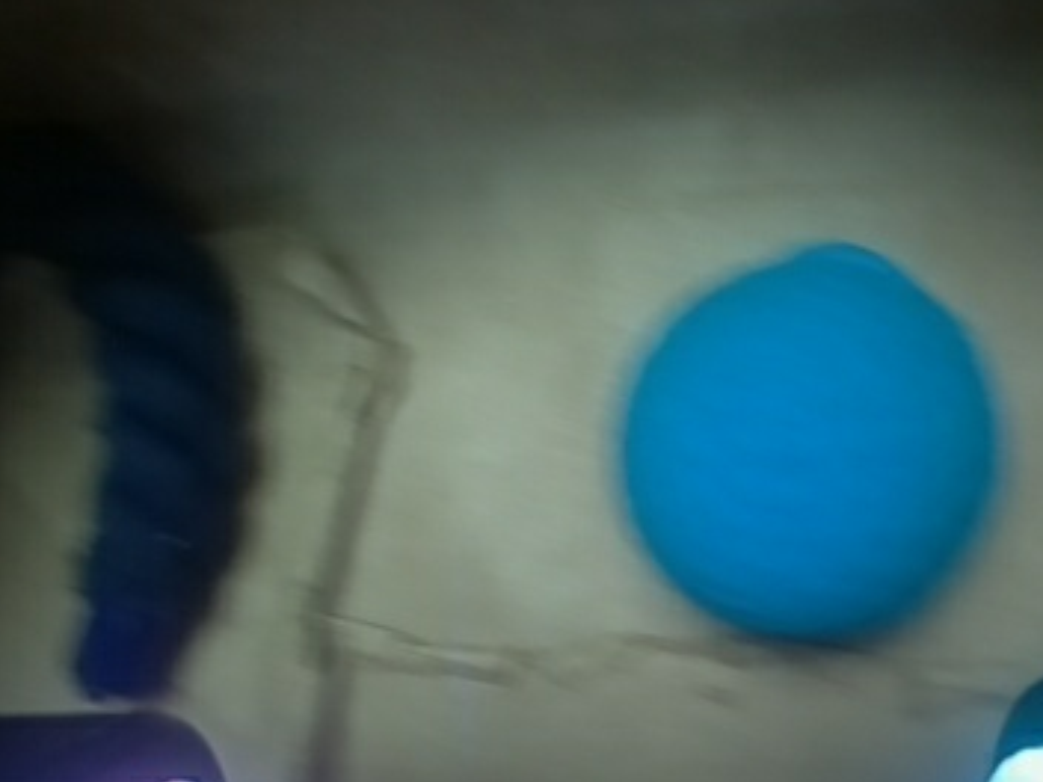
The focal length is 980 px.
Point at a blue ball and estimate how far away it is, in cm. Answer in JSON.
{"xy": [813, 428], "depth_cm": 9.3}
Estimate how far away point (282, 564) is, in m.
0.133
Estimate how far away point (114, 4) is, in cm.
11.9
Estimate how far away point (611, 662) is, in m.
0.125
